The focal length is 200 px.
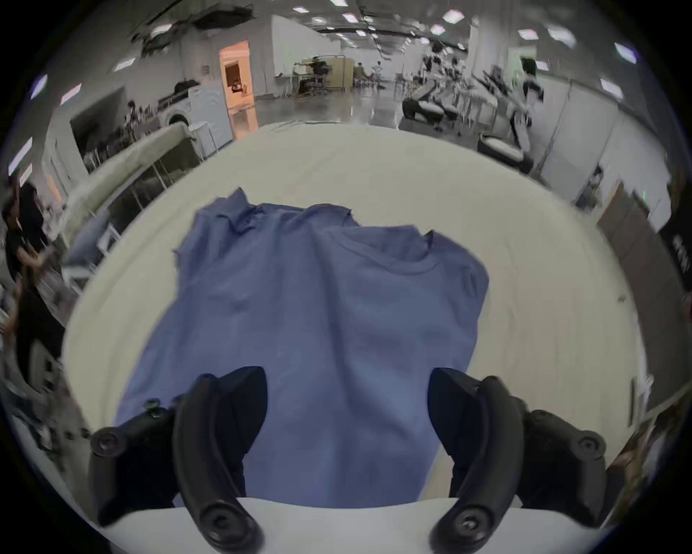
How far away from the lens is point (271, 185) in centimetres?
36.8

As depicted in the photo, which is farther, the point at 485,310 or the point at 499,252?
the point at 499,252

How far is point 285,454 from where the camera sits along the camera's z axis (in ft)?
0.431

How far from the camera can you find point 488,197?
15.49 inches

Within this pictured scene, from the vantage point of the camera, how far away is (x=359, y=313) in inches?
8.18

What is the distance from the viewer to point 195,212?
319 mm

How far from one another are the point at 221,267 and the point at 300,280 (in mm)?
115

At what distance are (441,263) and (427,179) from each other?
261 mm

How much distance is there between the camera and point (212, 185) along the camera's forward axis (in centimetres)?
38.6

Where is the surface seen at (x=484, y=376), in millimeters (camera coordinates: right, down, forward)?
(153, 110, 177)

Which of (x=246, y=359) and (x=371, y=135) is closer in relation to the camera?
(x=246, y=359)

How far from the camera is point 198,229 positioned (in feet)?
0.867

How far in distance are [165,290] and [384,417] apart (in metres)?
0.318

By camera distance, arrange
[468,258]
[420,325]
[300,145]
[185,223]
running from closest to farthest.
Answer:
[420,325]
[468,258]
[185,223]
[300,145]

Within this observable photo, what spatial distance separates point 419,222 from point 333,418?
29.6 cm

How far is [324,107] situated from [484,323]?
4756mm

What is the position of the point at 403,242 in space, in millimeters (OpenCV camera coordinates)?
(76, -47, 265)

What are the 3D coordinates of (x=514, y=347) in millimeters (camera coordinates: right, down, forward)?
(214, 89, 194)

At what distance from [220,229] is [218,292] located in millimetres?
108

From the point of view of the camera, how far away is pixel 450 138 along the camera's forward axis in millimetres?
2267

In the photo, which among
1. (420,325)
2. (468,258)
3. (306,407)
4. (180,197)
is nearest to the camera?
(306,407)

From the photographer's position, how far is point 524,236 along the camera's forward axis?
1.063 ft

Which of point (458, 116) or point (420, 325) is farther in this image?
point (458, 116)
